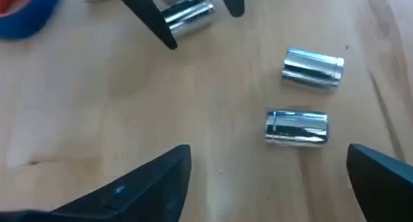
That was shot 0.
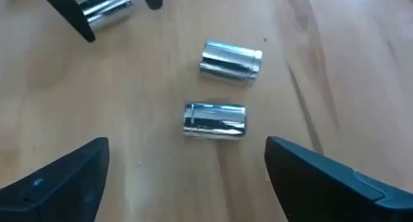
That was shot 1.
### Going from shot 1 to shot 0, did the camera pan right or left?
Left.

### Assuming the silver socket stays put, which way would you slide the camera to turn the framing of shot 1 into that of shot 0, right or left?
Left.

